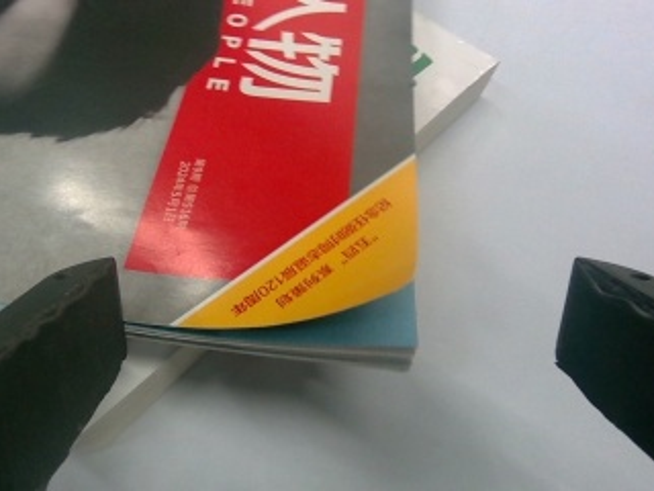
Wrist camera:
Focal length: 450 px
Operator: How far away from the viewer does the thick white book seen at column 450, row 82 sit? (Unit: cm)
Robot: I'd say 16 cm.
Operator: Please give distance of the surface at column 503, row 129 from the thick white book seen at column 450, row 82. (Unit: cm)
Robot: The distance is about 3 cm.
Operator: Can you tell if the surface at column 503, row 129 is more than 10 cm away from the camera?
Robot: yes
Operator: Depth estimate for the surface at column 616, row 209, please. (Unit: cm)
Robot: It's roughly 17 cm from the lens.
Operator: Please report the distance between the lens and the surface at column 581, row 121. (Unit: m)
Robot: I'd say 0.19 m.
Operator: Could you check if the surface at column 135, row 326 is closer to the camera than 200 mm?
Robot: yes
